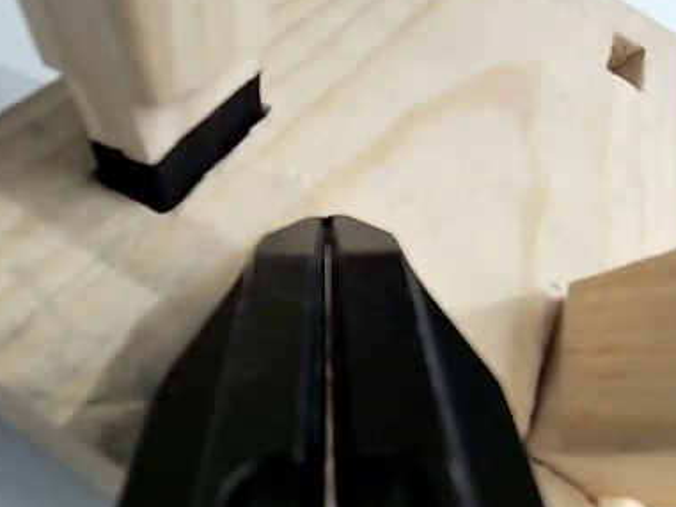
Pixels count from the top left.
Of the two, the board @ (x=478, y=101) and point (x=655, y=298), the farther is the board @ (x=478, y=101).
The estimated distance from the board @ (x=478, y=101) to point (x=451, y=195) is 3.5 cm.
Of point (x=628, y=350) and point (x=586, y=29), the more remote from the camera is point (x=586, y=29).
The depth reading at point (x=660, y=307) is 9.7 cm.
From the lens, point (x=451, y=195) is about 12.3 cm away.
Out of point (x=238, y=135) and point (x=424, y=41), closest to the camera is point (x=238, y=135).
